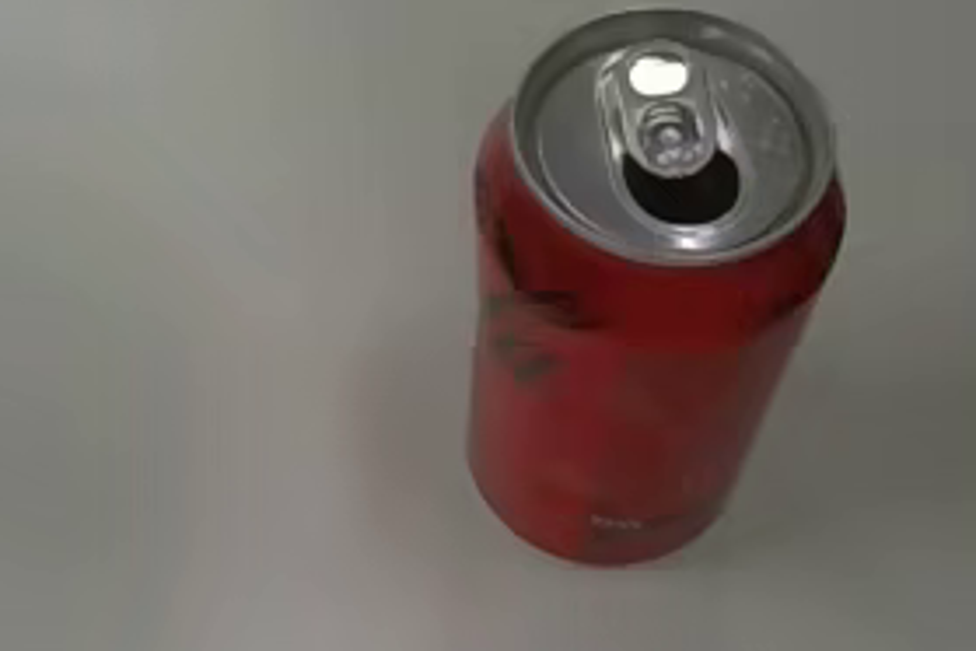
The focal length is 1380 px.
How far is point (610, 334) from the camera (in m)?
0.230
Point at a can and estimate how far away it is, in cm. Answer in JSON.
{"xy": [648, 243], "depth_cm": 22.4}
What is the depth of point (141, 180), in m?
0.380
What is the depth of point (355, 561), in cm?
32.3
